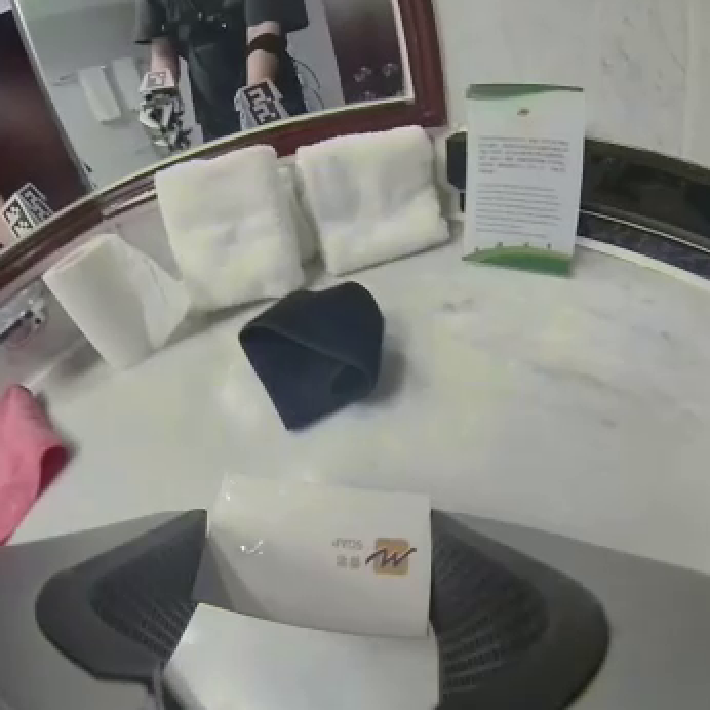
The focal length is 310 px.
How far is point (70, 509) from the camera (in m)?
0.158
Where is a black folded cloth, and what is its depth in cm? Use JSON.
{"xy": [319, 345], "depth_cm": 16.4}
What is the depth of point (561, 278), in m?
0.211
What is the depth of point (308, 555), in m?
0.084
